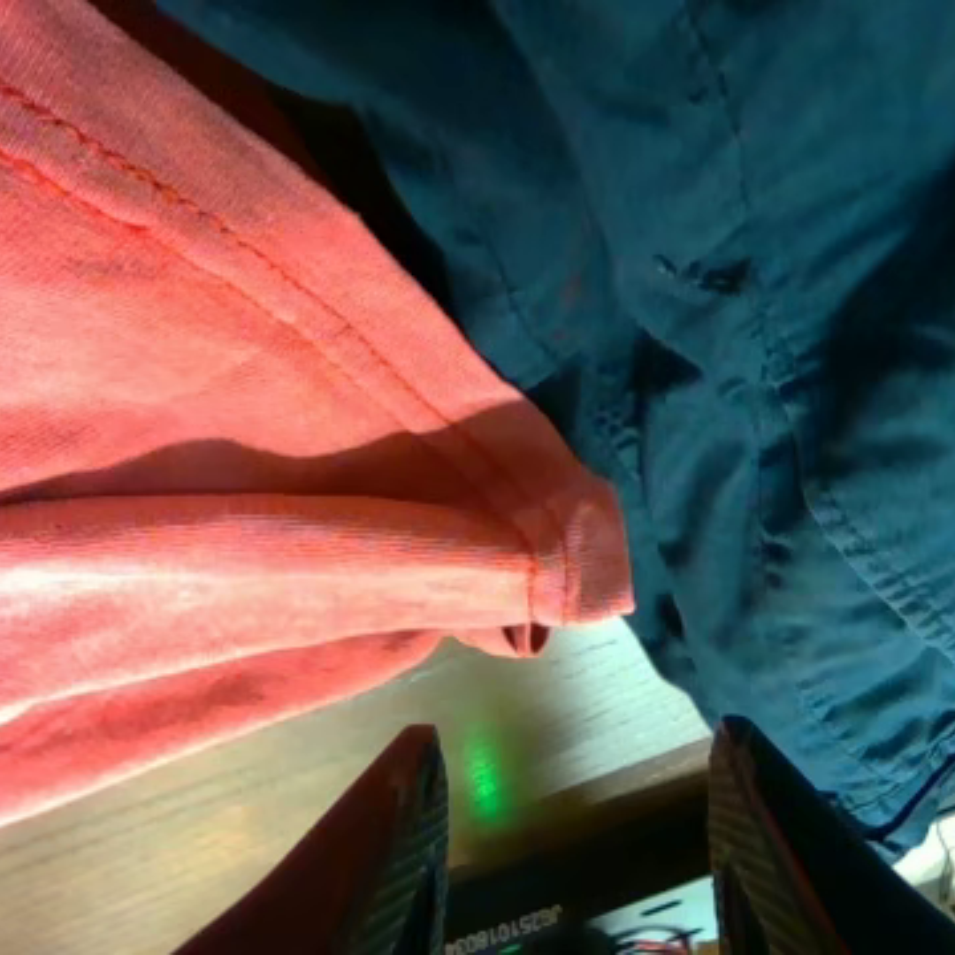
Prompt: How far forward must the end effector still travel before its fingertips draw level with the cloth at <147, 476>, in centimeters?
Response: The cloth at <147, 476> is 5.9cm ahead.

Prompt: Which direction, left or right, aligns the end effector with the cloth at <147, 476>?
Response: Confirmed: left.

